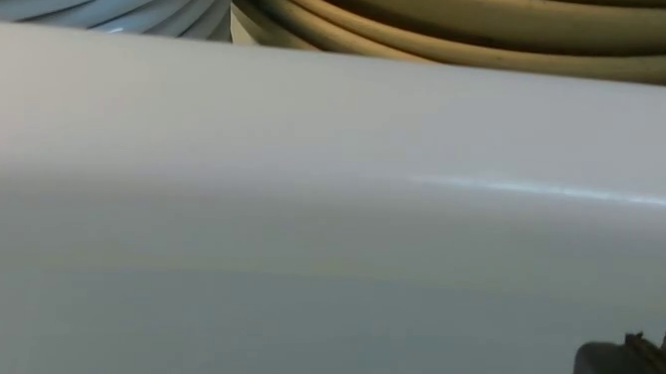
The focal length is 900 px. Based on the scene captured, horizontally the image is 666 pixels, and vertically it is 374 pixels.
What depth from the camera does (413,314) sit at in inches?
6.44

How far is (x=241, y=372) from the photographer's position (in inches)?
7.06

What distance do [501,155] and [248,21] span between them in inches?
5.72

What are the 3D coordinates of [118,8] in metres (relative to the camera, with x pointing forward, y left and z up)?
(0.213, 0.051, 0.043)

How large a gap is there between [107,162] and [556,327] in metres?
0.086

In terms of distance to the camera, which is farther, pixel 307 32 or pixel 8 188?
pixel 307 32

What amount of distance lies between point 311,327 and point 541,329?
0.139ft

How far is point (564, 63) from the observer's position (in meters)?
0.237

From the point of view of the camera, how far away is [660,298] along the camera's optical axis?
158mm

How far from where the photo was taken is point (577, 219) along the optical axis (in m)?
0.145

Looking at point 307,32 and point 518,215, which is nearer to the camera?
point 518,215

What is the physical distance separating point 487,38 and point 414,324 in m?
0.103

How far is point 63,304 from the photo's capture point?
0.164 metres

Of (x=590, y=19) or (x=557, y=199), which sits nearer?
(x=557, y=199)

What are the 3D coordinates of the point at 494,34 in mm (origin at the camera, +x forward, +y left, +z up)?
(239, -43, 41)

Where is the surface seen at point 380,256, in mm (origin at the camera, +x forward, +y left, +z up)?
(152, -8, -12)

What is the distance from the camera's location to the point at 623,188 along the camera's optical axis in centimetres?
14.7

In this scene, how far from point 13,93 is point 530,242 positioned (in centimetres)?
8.9

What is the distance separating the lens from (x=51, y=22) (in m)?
0.205

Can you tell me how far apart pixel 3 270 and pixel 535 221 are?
9.1cm

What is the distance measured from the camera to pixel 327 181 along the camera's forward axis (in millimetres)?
144
